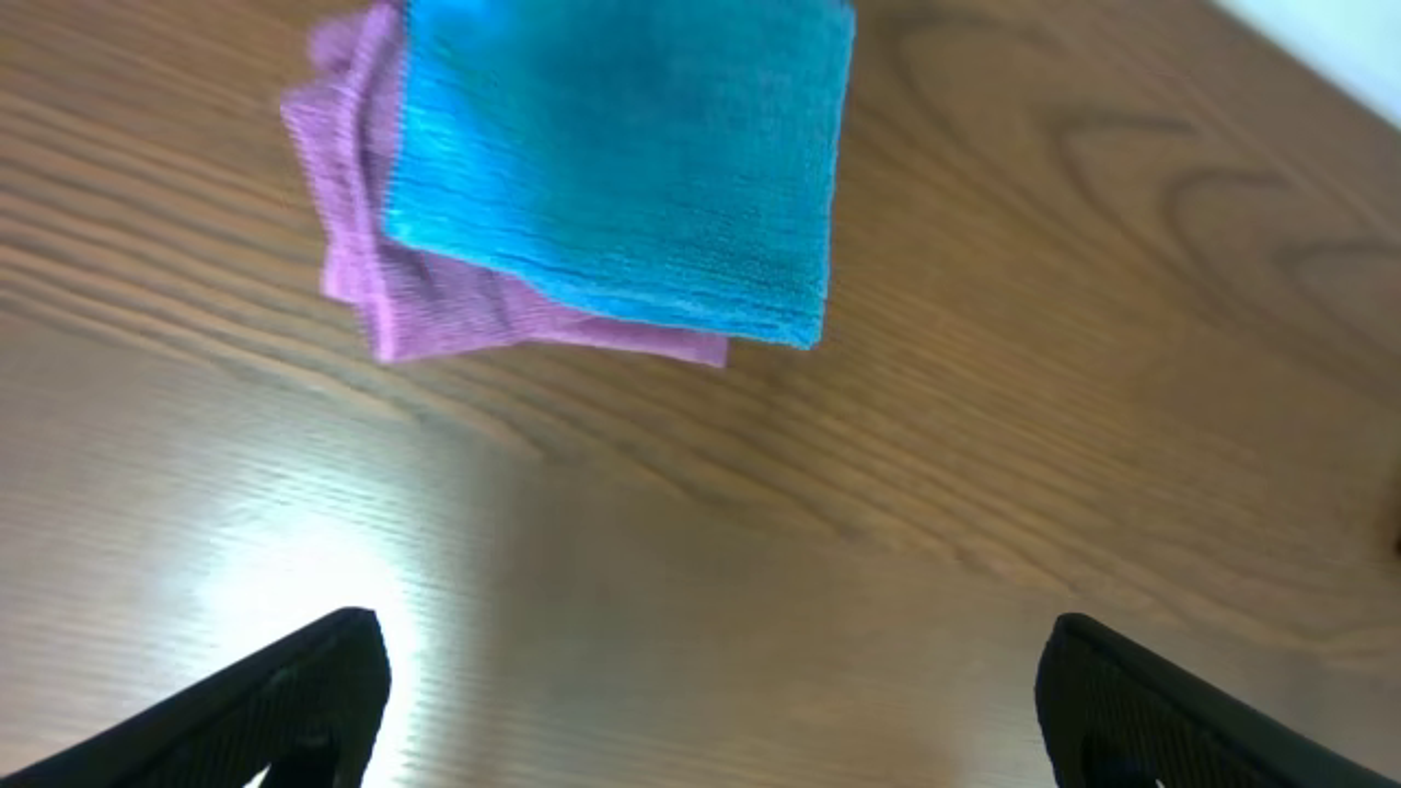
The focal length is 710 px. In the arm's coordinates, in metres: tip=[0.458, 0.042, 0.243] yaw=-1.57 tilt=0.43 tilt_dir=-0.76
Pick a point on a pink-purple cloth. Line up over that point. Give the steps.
Pink-purple cloth: at (445, 307)
Where the gripper would land: (539, 390)
Gap right in the picture ≈ -0.038 m
Gap up in the picture ≈ 0.041 m
Picture right, in the arm's axes = (cos(yaw), sin(yaw)) = (cos(-1.57), sin(-1.57)) = (0.001, -1.000)
Picture up, in the arm's axes = (-sin(yaw), cos(yaw)) = (1.000, 0.001)
Move = gap right × picture right + gap up × picture up = -0.038 × (0.001, -1.000) + 0.041 × (1.000, 0.001) = (0.041, 0.038) m
Goal = tip + move = (0.458, 0.042) + (0.041, 0.038) = (0.499, 0.080) m
Length of the move = √(0.041² + 0.038²) = 0.056 m
Lined up before the move (within 0.02 m)? 0.056 ≥ 0.02, so no
